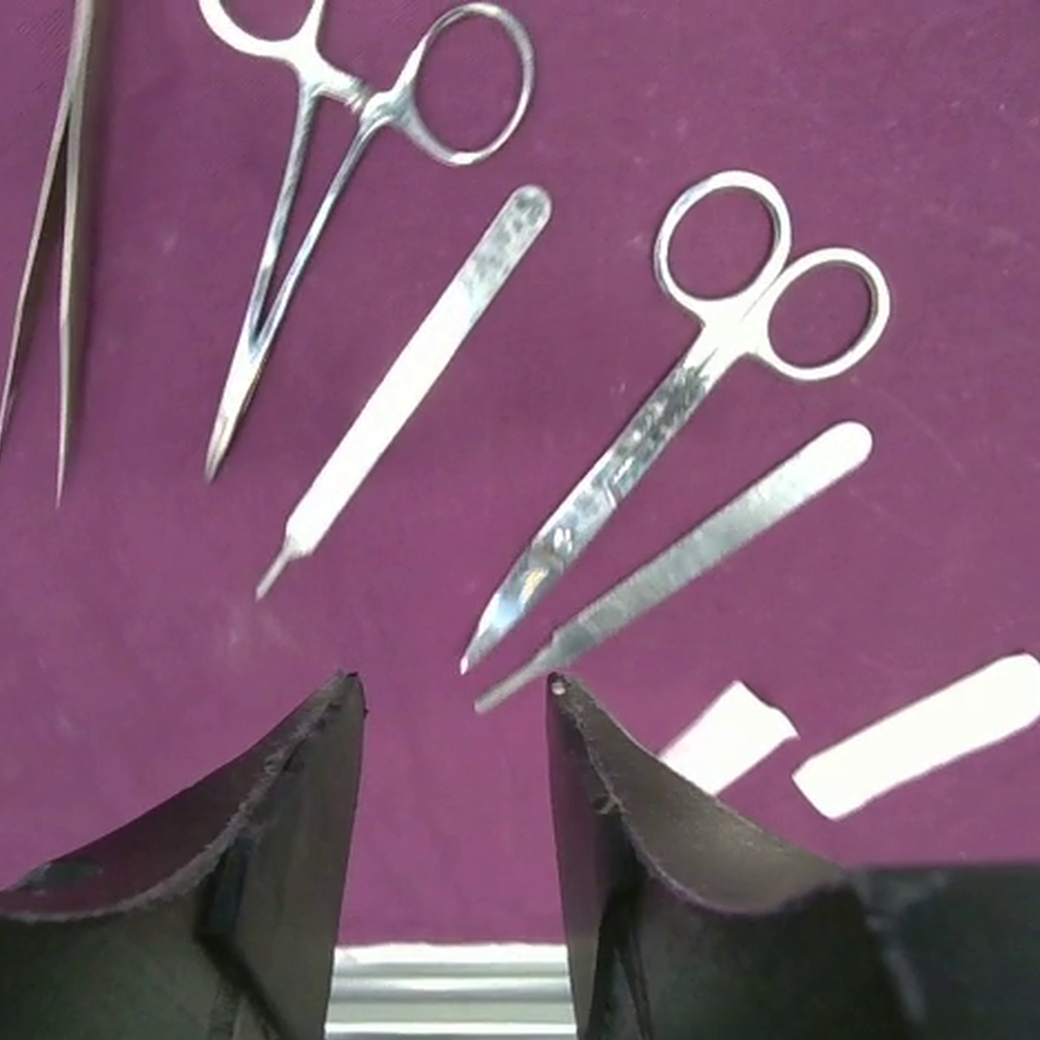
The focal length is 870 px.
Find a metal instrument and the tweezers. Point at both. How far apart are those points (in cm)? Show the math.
Metal instrument: at (837, 453), depth ≈ 19.5 cm
Tweezers: at (63, 200), depth ≈ 18.1 cm
Offset in the image plane ≈ 17.7 cm
Depth offset = 19.5 − 18.1 = 1.4 cm
Distance = √(offset in the image plane² + depth offset²) = √(17.7² + 1.4²) = 17.8 cm
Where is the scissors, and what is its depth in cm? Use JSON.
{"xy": [384, 109], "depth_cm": 16.7}
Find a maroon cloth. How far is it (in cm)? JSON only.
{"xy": [9, 670], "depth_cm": 25.3}
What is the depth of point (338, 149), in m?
0.172
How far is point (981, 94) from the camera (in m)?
0.157
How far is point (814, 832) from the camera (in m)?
0.256
